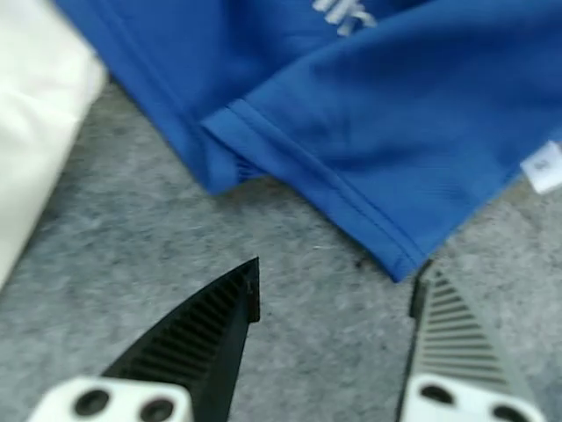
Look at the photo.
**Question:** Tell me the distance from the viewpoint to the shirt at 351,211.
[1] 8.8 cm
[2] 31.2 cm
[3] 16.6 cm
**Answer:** [3] 16.6 cm

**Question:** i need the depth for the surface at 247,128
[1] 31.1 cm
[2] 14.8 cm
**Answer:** [2] 14.8 cm

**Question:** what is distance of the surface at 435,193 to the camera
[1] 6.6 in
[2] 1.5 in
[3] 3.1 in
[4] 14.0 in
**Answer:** [1] 6.6 in

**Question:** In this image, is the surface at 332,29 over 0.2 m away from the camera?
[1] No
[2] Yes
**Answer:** [1] No

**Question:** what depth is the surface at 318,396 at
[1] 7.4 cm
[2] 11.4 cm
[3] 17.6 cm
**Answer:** [3] 17.6 cm

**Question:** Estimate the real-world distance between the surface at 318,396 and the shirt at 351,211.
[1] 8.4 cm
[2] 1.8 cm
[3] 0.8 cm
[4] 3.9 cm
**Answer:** [1] 8.4 cm

